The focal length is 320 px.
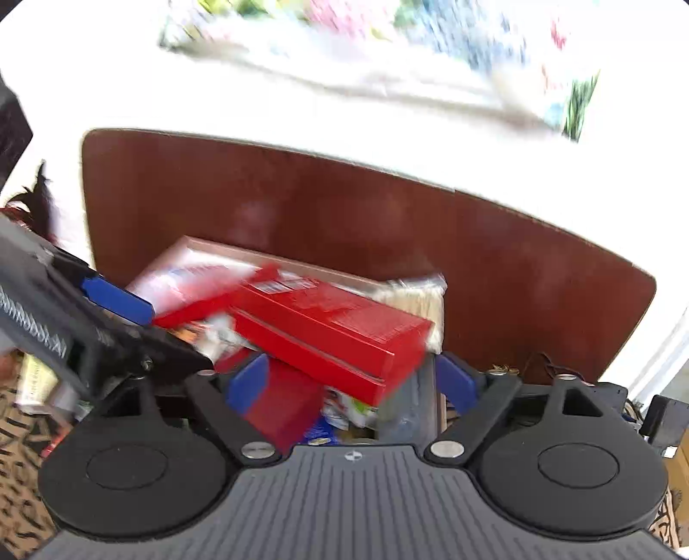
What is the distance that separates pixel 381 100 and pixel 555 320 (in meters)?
0.309

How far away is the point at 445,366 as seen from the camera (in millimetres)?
114

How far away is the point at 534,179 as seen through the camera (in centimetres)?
28.6

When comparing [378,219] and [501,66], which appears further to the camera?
[378,219]

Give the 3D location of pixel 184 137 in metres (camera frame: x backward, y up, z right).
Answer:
(-0.288, 0.153, -0.178)

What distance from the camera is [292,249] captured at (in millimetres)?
335

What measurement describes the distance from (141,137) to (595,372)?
673 millimetres

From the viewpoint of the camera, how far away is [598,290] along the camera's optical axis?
0.299 m

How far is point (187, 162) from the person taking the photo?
30.2 cm

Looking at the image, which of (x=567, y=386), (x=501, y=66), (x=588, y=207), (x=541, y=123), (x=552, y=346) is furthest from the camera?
(x=552, y=346)

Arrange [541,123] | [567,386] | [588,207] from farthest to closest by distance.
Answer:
[588,207]
[541,123]
[567,386]

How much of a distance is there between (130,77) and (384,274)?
39.4 centimetres

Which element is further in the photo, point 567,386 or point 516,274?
point 516,274

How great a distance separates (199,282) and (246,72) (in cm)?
21.4

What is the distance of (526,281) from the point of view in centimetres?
31.2

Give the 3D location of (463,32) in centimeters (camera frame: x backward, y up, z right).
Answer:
(-20.0, 20.8, 9.3)

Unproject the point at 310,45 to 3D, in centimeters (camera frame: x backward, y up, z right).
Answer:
(-23.9, 21.7, -3.8)

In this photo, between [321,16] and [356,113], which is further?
[356,113]

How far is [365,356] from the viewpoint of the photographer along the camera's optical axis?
164 mm

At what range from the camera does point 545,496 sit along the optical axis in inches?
1.47

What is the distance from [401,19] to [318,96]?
112 millimetres

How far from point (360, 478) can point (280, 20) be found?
0.331 meters

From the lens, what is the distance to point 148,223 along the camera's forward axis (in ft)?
1.139
